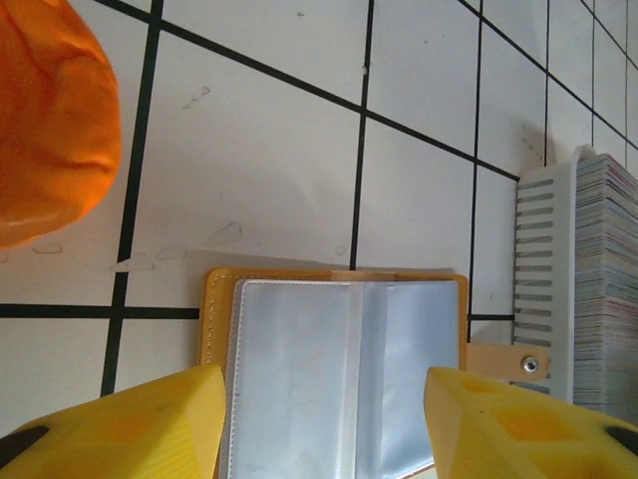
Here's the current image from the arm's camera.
What's the as-the-crow-flies distance from pixel (597, 205) to pixel (500, 323)? (in cm) Roughly is fine. Don't use digits.
Answer:
nine centimetres
Guess how far pixel (101, 390) is from the lens. (in cm) Roughly is fine. Don't use digits.
Answer:
twelve centimetres
Of the two, pixel (179, 306) and pixel (500, 323), which one is farther back?
Answer:
pixel (500, 323)
Tell me the distance from the viewpoint to pixel (325, 395). (in cm) Roughly is fine. Don't use digits.
Answer:
sixteen centimetres
How far away does pixel (491, 128) sit from the point where this was shot? (in cm) Roughly is fine. Don't use digits.
Answer:
twenty-seven centimetres
